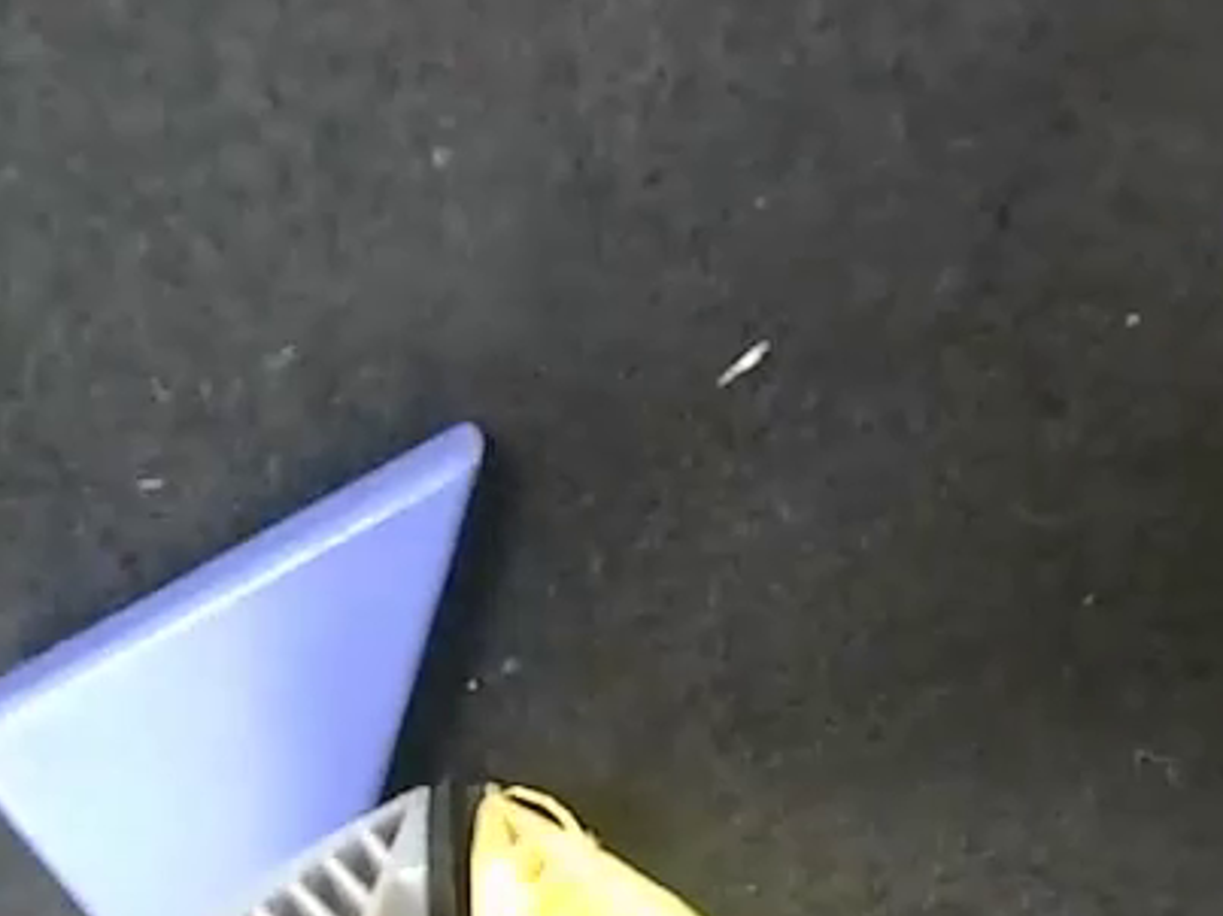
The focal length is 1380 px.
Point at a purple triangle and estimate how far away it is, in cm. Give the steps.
Position in the image: (186, 744)
Edge pixels: (201, 568), (348, 819)
Apparent span = √((348 − 201)² + (819 − 568)²) = 291 px
Real span ≈ 2.4 cm
Distance from the camera = focal length × real span ÷ apparent span = 1380 × 2.4 ÷ 291 = 11.4 cm
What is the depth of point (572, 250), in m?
0.102
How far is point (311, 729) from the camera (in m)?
0.114
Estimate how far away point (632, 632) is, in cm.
11.6
